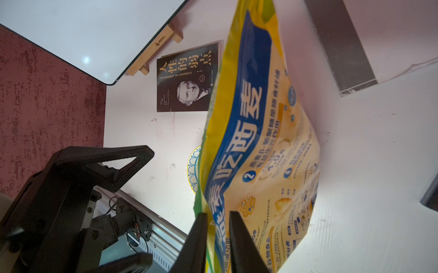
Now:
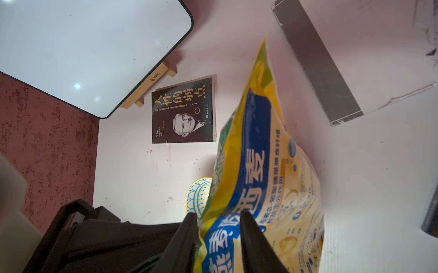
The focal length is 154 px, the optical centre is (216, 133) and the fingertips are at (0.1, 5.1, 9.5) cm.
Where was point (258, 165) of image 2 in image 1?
[255, 100]
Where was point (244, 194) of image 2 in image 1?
[239, 126]
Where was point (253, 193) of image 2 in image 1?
[248, 128]
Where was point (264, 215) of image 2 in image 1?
[256, 157]
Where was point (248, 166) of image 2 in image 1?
[244, 98]
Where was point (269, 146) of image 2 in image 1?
[268, 85]
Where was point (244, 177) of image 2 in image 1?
[239, 108]
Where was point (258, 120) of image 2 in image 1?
[256, 54]
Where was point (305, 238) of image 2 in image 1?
[297, 199]
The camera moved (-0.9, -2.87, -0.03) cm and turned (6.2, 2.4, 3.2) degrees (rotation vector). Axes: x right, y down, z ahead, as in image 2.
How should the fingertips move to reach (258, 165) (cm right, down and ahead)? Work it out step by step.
Match in image 1: (255, 100)
Lens distortion: small, but non-square pixels can throw off triangulation
Depth by eye ≈ 9.7 cm
Right of the camera ≈ 2.7 cm
Down from the camera ≈ 1.8 cm
From the fingertips = (right, down, depth) − fingertips = (2.7, 1.8, 9.7) − (0.1, 5.1, 9.5) = (2.6, -3.3, 0.2) cm
Would the fingertips close on that exact spot? no
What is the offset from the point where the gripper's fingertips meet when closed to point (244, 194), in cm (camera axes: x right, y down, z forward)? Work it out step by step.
Match in image 1: (239, 126)
Lens distortion: small
Corrected for the turn = (239, 126) rotated by (-6.2, -2.4, -3.2) degrees = (232, 142)
Parallax in y = 142 − 194 = -52 px
Pixels from centre = 142 − 133 = 9 px
Depth = (focal length × move down − pixels from centre × move ahead) / parallax = (154 × (-2.87) − 9 × (-0.03)) / (-52) = (-441.98 − (-0.27)) / (-52) = -441.71 / (-52) = 8.5 cm
Right of the camera ≈ 1.6 cm
Down from the camera ≈ 3.1 cm
From the fingertips = (right, down, depth) − fingertips = (1.6, 3.1, 8.5) − (0.1, 5.1, 9.5) = (1.5, -2.0, -1.0) cm
Would the fingertips close on that exact spot? no
